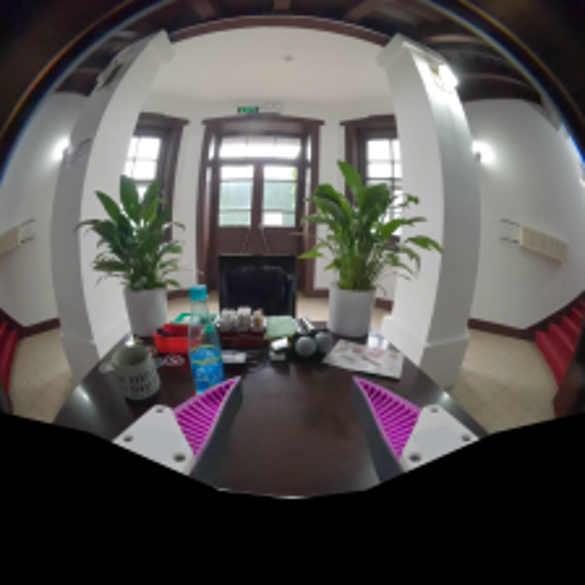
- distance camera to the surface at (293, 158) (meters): 3.4
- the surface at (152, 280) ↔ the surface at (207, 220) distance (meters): 3.0
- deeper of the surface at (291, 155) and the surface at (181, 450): surface at (291, 155)
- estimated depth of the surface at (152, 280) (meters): 0.6
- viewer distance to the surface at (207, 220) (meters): 3.3
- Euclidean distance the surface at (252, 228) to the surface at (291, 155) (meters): 1.4
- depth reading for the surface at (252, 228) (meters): 3.6
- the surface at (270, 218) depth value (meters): 3.6
